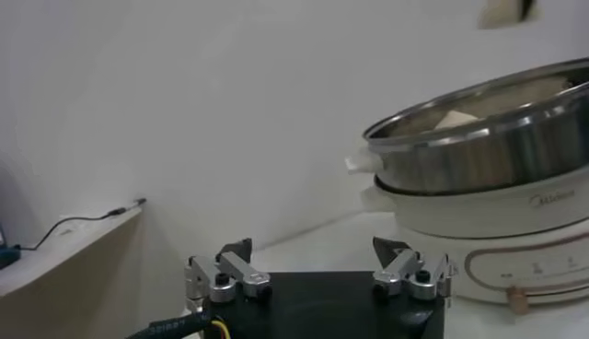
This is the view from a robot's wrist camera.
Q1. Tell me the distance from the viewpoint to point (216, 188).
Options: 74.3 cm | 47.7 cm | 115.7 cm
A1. 74.3 cm

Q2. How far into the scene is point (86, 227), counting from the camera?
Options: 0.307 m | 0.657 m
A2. 0.657 m

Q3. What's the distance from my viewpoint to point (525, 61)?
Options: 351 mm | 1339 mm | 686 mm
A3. 686 mm

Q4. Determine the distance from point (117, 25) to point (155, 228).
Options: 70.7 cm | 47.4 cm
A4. 47.4 cm

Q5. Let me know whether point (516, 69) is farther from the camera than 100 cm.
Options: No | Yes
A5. No

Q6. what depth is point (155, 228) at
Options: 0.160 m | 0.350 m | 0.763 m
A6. 0.763 m

